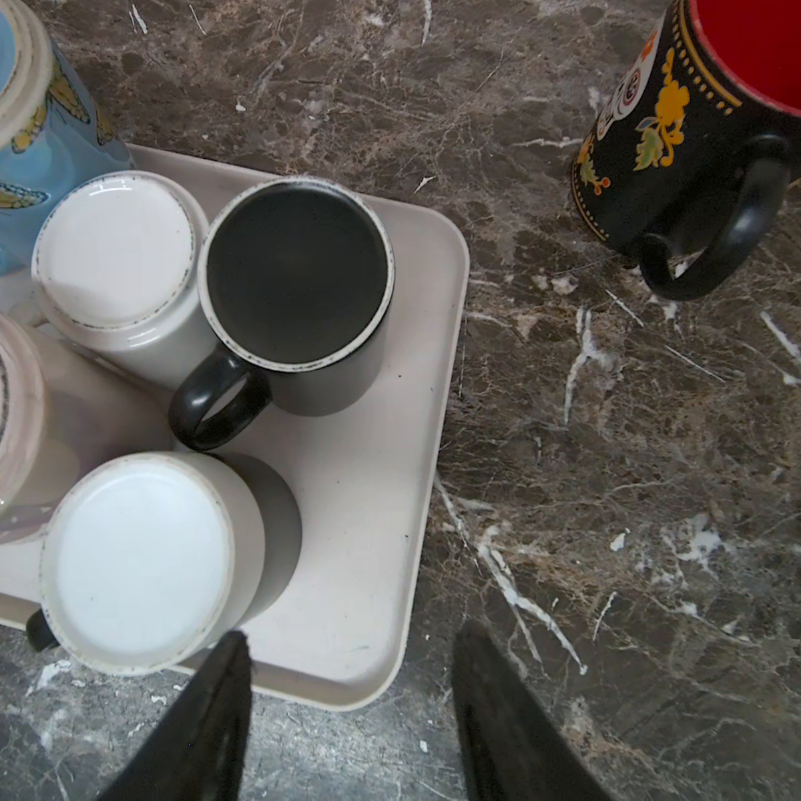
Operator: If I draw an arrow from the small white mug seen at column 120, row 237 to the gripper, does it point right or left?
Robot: Right.
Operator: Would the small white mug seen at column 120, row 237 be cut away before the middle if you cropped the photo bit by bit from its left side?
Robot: Yes.
